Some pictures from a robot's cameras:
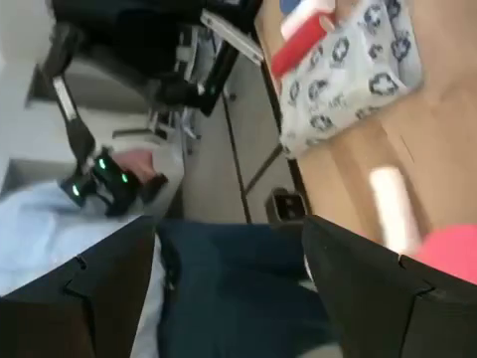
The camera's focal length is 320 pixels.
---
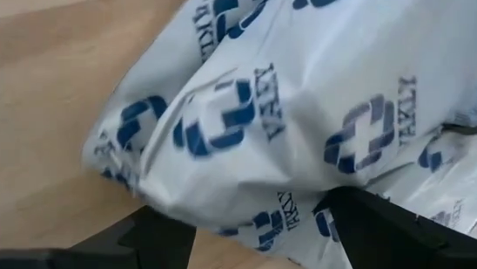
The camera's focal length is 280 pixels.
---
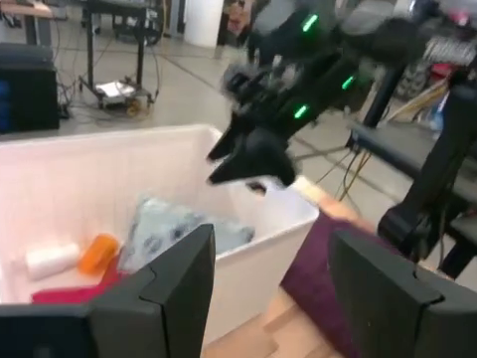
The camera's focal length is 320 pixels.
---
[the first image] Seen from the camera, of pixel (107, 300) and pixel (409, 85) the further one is pixel (409, 85).
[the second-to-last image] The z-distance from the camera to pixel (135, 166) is 8cm.
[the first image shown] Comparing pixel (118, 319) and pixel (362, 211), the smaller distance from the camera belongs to pixel (118, 319).
